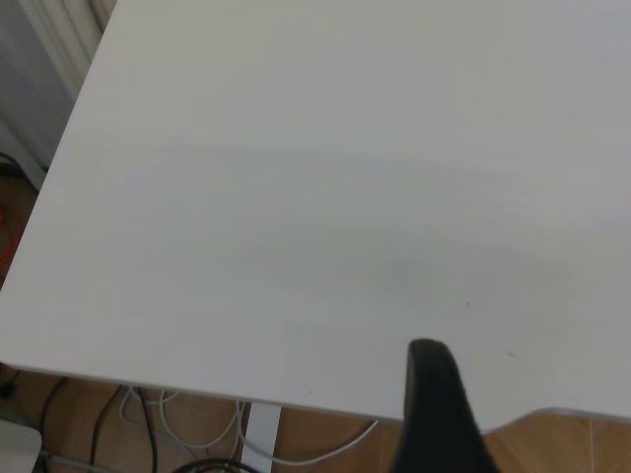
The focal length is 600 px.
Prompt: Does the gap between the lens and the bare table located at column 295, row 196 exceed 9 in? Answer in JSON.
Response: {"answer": true}

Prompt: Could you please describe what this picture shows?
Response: The picture looks down on an empty white tabletop, with black and white cables on a brown floor beyond its edge and a dark, blurry gripper part at the bottom.

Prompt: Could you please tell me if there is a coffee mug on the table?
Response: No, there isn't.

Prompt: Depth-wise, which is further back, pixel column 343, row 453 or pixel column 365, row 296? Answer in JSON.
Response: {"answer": "pixel column 343, row 453"}

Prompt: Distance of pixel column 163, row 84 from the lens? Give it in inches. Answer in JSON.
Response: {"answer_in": 23.5}

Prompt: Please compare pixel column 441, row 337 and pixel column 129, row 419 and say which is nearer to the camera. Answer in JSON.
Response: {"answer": "pixel column 441, row 337"}

